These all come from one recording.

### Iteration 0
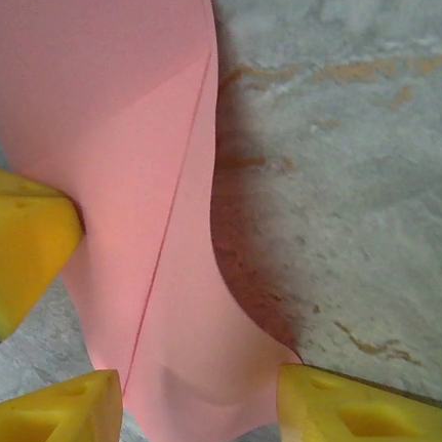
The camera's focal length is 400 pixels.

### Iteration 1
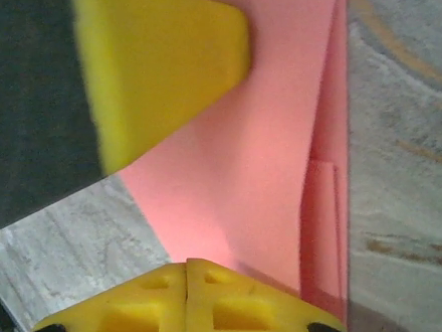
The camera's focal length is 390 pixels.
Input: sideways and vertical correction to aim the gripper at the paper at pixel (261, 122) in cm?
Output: right 1.7; up 3.5
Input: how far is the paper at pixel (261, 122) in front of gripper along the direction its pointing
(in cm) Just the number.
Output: 1.4
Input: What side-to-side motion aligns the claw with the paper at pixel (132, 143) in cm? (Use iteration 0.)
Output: left 1.6
